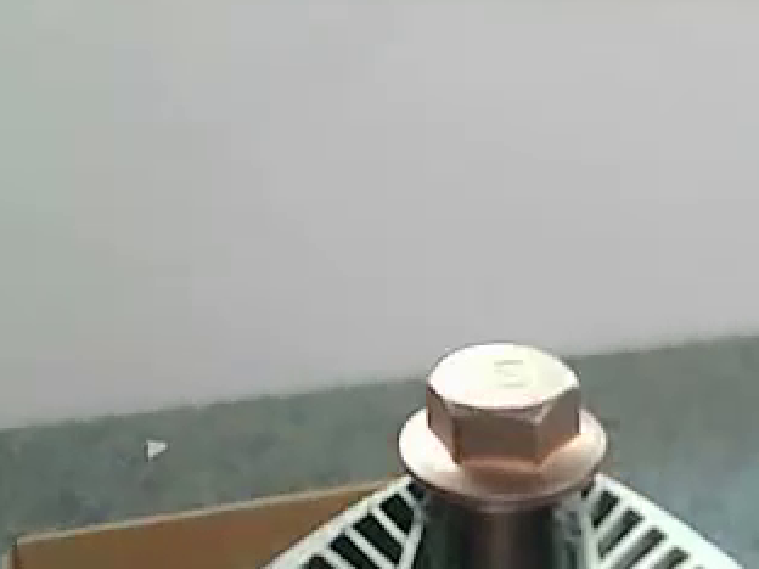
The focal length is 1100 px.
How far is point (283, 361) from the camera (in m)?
0.542
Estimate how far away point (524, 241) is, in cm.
56.5
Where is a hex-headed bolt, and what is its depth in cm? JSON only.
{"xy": [502, 402], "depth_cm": 11.9}
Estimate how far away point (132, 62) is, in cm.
44.8
